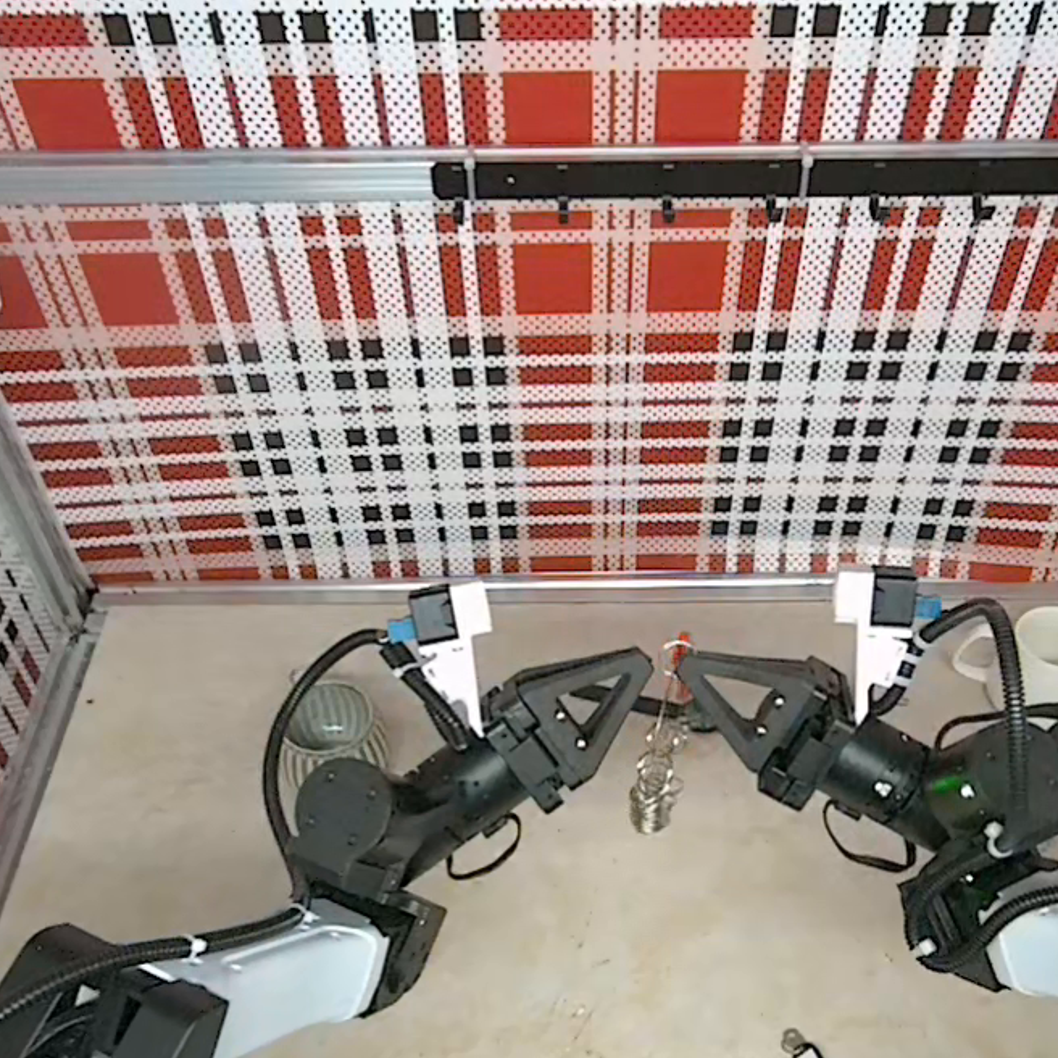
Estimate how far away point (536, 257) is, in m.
1.007
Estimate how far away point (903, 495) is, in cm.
122.8
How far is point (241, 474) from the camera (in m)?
1.188
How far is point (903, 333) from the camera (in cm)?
107.4
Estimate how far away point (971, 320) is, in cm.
106.0
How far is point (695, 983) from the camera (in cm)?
96.2
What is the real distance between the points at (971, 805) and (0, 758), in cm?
93.8
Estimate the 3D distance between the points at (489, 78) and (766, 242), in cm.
26.4
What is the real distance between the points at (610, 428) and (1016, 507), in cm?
43.3
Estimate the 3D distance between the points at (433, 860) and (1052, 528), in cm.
82.9
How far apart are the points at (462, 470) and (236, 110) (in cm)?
39.3
